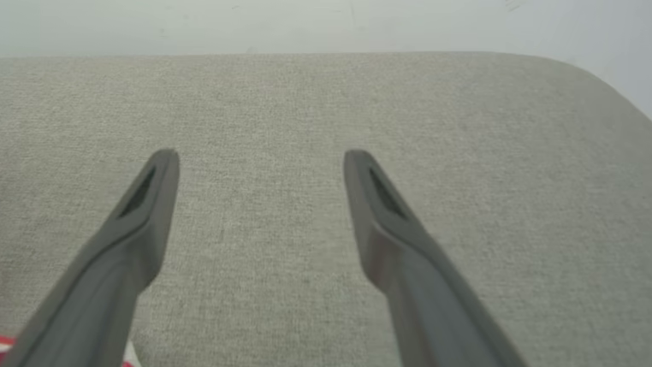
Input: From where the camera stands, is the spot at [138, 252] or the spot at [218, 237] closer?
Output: spot at [138, 252]
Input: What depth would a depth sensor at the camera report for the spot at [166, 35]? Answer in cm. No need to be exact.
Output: 56
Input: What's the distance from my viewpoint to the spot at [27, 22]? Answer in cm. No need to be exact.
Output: 52
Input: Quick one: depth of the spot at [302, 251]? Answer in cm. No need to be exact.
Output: 23
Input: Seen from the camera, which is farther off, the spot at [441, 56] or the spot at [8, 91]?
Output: spot at [441, 56]
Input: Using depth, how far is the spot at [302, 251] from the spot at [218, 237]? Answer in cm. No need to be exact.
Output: 5
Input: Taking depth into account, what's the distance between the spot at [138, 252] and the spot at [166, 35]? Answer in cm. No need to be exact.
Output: 57
